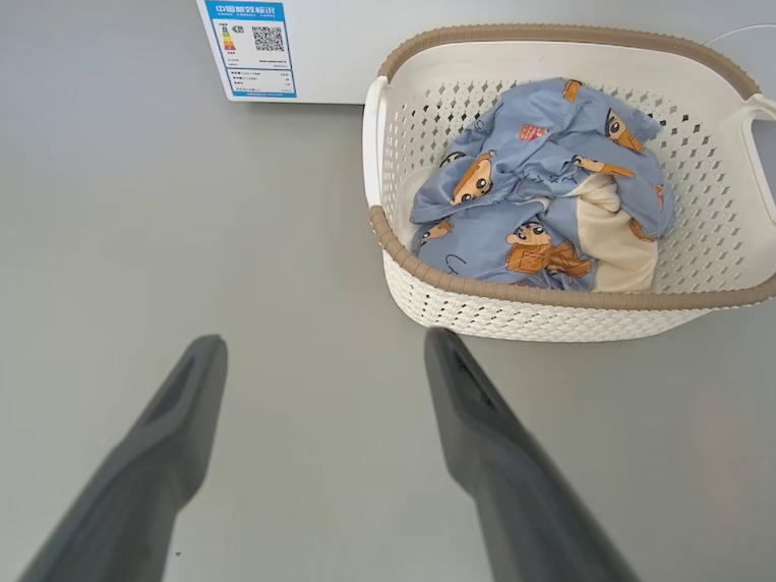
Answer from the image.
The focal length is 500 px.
> Who's closer to the camera, the blue label sticker at pixel [248, 24] or the basket at pixel [732, 250]?
The basket
> Can the hand, opened 8.1cm, get around the blue label sticker at pixel [248, 24]? True or false?
True
